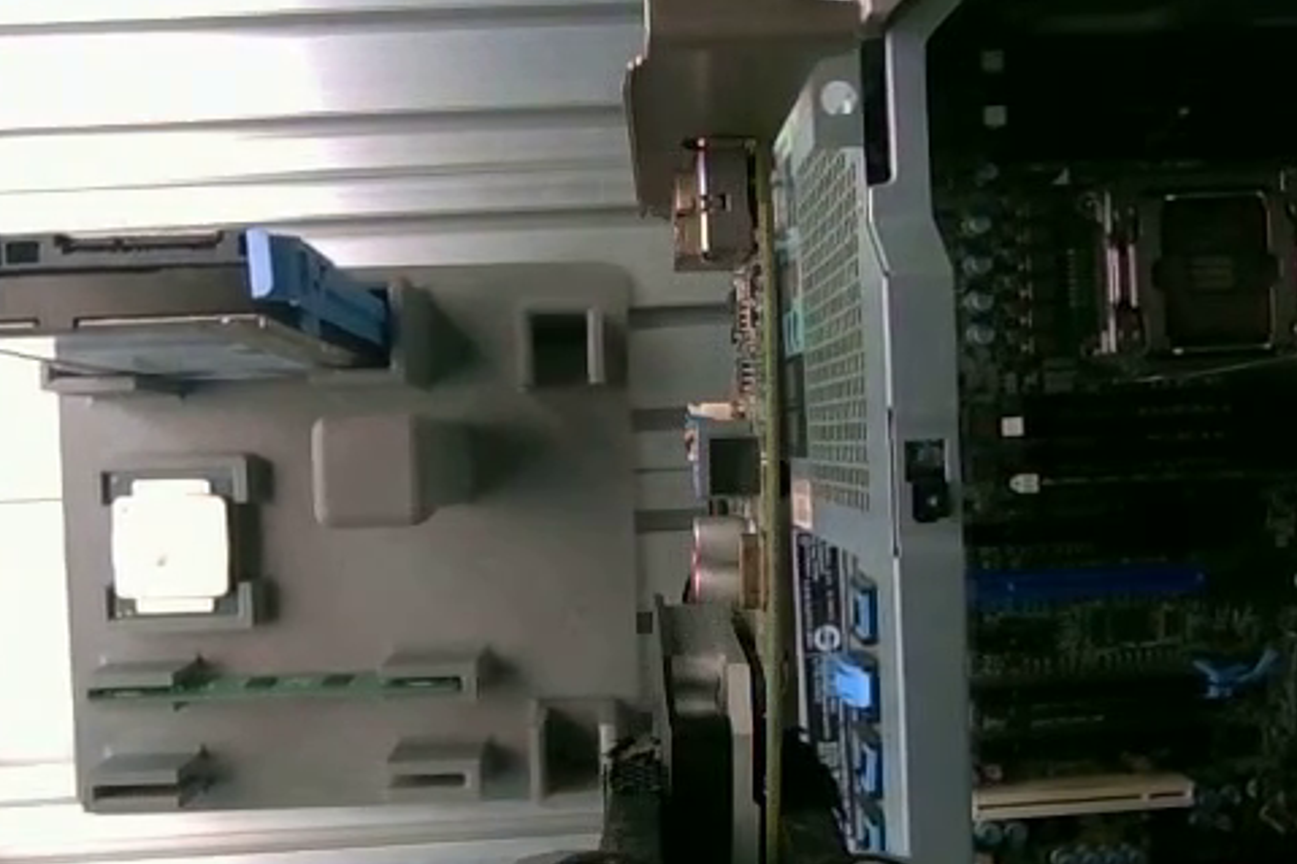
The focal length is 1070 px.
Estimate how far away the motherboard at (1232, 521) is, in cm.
41.0
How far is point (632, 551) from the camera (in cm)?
41.9
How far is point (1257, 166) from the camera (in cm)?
40.5
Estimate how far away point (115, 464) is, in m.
0.40
